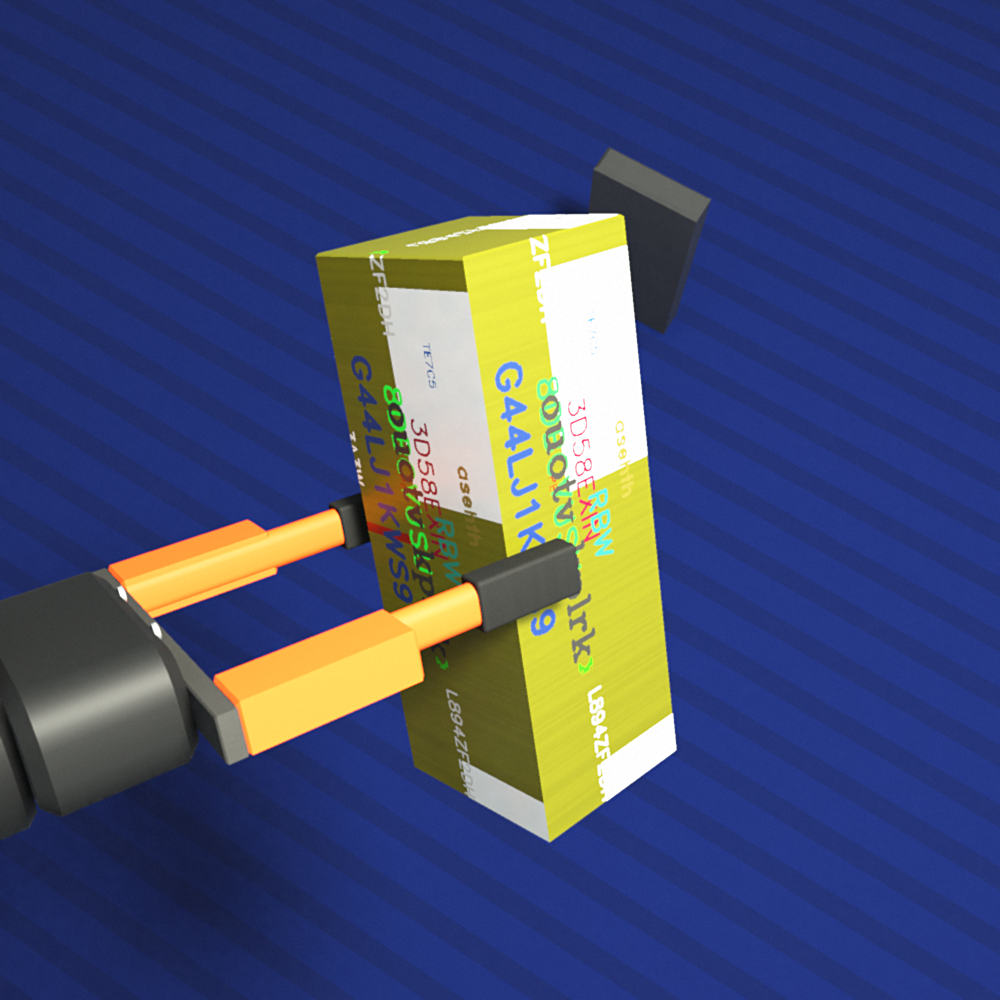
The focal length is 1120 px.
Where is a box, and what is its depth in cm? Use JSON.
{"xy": [499, 470], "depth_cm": 32.2}
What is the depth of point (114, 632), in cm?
29.4
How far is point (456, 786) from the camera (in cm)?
39.9
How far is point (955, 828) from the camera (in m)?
1.228
